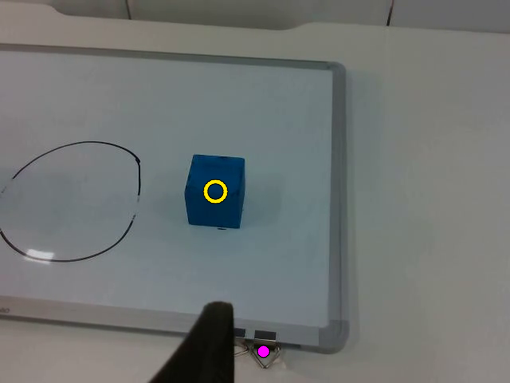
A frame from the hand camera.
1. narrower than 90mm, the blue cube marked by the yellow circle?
Yes.
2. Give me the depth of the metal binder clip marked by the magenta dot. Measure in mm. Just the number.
394
